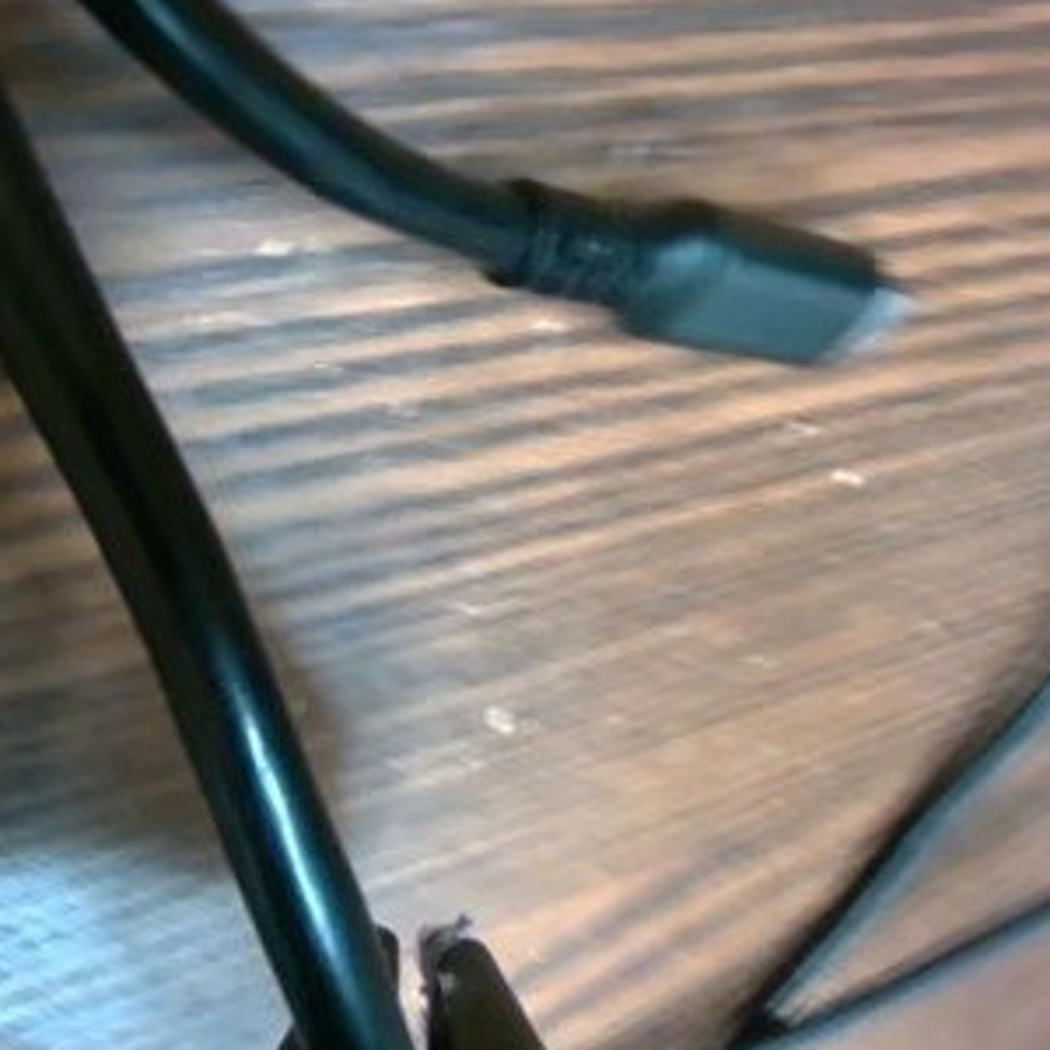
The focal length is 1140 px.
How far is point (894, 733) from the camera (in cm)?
14.2
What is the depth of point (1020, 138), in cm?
10.2
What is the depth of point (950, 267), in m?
0.11
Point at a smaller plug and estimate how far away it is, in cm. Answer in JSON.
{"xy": [719, 281], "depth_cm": 8.9}
